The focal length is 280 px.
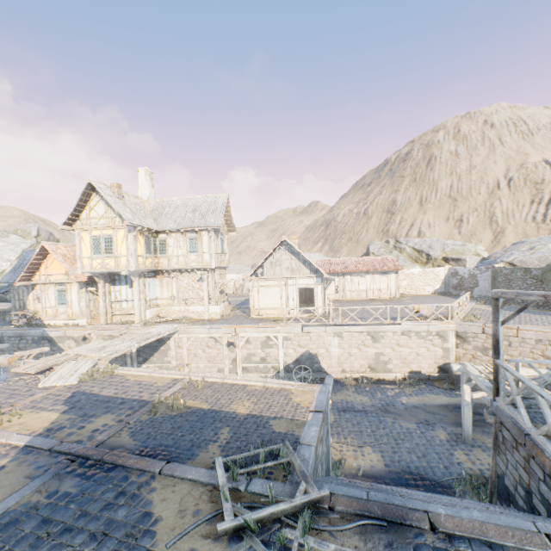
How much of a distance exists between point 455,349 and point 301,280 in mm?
10610

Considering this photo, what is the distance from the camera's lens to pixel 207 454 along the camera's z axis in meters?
5.80

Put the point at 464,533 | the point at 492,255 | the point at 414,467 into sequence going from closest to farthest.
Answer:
the point at 464,533
the point at 414,467
the point at 492,255

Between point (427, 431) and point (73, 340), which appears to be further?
point (73, 340)

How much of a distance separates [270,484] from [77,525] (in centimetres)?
301

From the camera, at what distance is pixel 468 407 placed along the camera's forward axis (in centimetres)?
1057

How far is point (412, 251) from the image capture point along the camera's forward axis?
1447 inches

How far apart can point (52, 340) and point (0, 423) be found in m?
14.9

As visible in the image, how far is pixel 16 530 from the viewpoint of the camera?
4195 mm

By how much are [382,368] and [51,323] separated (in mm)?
24467

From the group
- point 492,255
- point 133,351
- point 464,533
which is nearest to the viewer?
point 464,533

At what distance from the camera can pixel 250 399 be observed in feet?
26.6

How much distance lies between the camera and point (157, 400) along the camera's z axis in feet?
26.4

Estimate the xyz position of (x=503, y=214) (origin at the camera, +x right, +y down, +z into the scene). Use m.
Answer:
(41.17, -10.97, 49.81)

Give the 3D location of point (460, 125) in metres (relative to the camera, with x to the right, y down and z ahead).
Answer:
(53.46, -43.49, 79.75)

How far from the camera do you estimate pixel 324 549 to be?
12.2 feet

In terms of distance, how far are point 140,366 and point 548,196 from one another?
217 ft

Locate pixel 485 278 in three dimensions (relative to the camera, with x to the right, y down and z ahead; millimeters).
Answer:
(20260, 290, 26516)

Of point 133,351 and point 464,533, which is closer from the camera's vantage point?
point 464,533

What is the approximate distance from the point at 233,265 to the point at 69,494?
4260 cm

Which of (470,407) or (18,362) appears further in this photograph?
(18,362)

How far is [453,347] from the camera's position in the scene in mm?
16438

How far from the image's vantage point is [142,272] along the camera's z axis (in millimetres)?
20250
